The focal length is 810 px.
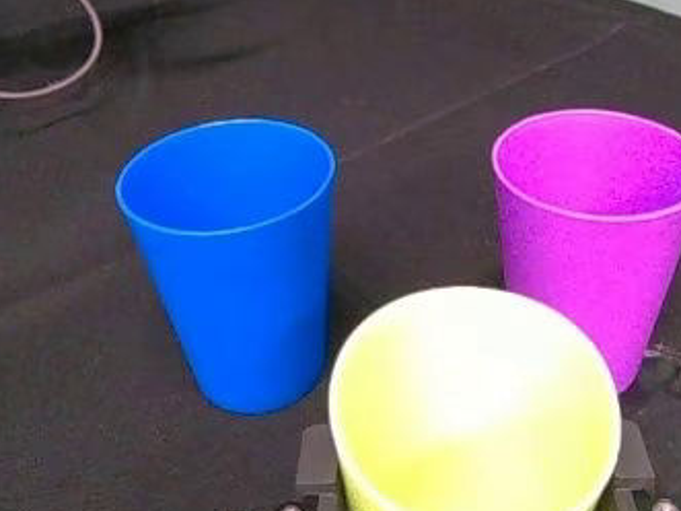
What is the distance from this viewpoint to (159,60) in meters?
0.51

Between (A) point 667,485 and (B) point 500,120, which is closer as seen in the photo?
(A) point 667,485

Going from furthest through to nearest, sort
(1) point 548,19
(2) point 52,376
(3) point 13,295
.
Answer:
(1) point 548,19 > (3) point 13,295 > (2) point 52,376

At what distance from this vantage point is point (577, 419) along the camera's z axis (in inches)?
6.78

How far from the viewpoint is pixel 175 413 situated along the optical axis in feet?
0.92

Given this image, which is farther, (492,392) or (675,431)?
(675,431)

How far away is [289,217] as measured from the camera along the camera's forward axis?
222 mm

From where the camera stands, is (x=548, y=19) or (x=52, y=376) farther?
(x=548, y=19)

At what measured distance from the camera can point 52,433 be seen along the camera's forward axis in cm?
27.7

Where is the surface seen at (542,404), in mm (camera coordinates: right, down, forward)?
(45, 33, 180)

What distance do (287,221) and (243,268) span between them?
0.71 inches

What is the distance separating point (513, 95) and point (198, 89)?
0.18 m

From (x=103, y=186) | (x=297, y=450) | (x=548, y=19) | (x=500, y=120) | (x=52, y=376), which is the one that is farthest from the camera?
(x=548, y=19)

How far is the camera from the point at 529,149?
0.864 feet

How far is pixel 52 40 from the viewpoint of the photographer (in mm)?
540

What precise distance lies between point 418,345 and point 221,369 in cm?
9.7

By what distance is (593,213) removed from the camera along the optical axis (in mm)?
283

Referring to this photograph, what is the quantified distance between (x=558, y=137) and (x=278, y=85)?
23.9 centimetres

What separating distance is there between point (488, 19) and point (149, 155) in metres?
0.34

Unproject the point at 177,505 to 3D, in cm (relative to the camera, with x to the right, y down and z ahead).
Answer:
(-4.8, 7.4, 25.1)

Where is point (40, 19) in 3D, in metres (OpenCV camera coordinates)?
(-0.207, -0.164, 0.572)

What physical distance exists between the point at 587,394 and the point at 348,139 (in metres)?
0.27

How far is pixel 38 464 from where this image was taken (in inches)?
10.53
